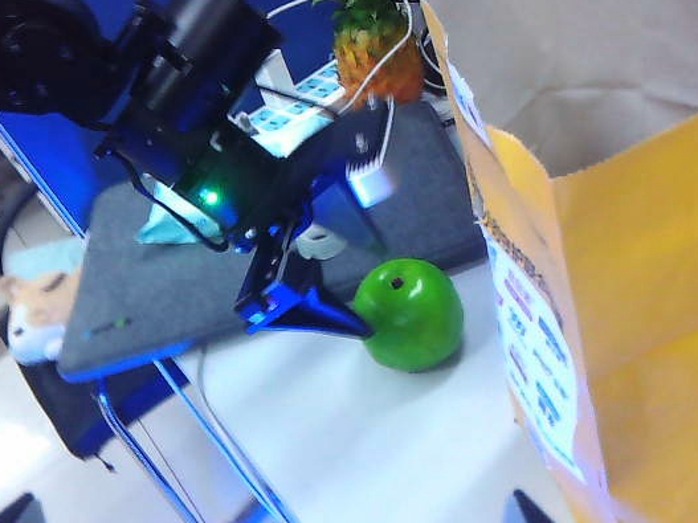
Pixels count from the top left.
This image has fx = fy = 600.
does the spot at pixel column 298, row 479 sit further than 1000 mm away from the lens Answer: No
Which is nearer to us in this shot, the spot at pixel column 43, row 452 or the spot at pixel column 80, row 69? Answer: The spot at pixel column 80, row 69, it seems.
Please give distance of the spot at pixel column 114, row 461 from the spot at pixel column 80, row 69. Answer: I get 1418 mm.
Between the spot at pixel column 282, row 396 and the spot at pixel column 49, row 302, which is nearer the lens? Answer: That would be the spot at pixel column 282, row 396.
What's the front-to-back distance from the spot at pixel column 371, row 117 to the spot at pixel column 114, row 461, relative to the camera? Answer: Depth difference is 1156 mm.
